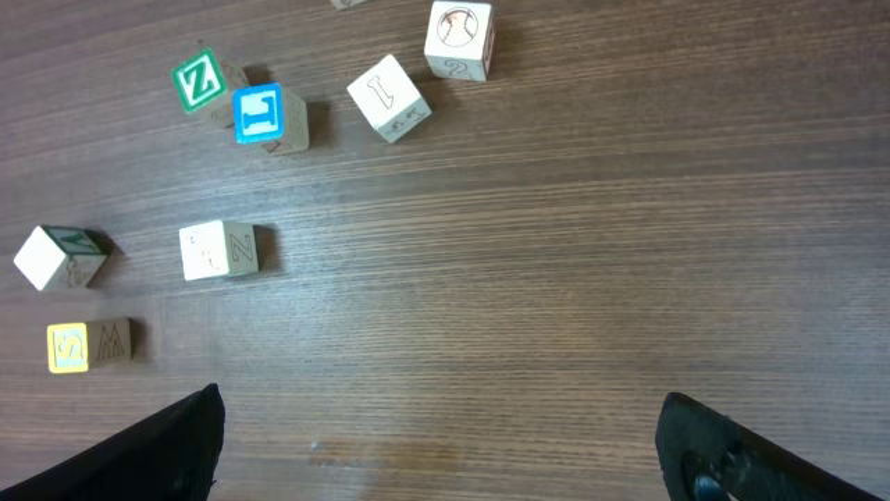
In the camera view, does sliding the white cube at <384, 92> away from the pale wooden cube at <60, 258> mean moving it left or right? Right
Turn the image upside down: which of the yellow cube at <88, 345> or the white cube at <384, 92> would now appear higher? The yellow cube
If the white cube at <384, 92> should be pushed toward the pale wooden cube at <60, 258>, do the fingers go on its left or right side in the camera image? Right
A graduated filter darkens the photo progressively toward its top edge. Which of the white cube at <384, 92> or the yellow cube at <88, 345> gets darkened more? The white cube
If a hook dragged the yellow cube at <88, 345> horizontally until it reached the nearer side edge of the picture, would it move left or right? Left
